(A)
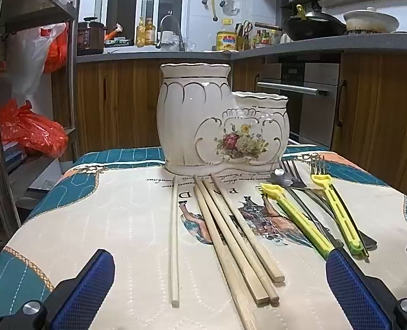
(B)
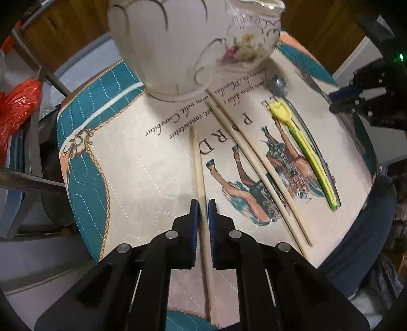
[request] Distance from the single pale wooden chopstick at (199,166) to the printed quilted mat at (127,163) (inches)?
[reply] 2.6 inches
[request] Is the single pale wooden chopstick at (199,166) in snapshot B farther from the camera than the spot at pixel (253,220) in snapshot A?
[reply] nope
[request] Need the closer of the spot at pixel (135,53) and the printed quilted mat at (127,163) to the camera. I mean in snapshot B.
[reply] the spot at pixel (135,53)
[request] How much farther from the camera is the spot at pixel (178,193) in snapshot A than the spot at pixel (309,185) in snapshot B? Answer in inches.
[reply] 5.5 inches
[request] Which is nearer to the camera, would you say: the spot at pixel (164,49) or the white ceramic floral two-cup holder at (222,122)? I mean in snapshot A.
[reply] the white ceramic floral two-cup holder at (222,122)
